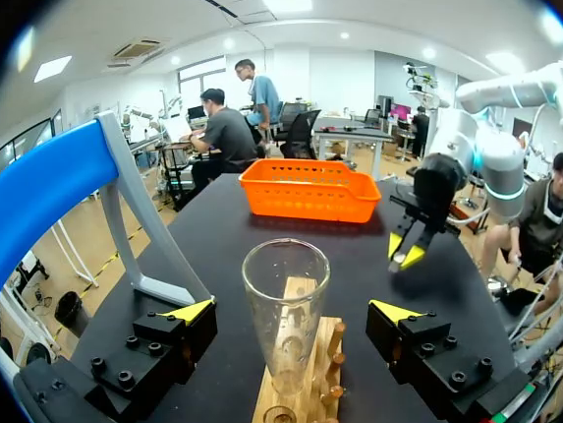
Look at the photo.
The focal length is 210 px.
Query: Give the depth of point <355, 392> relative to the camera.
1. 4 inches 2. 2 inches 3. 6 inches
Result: 3
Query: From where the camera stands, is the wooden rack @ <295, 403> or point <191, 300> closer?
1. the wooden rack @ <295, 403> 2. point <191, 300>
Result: 1
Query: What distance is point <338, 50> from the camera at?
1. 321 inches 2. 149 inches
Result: 2
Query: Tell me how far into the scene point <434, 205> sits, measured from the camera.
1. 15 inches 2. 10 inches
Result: 2
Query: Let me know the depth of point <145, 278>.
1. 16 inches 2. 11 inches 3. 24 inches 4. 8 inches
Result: 2
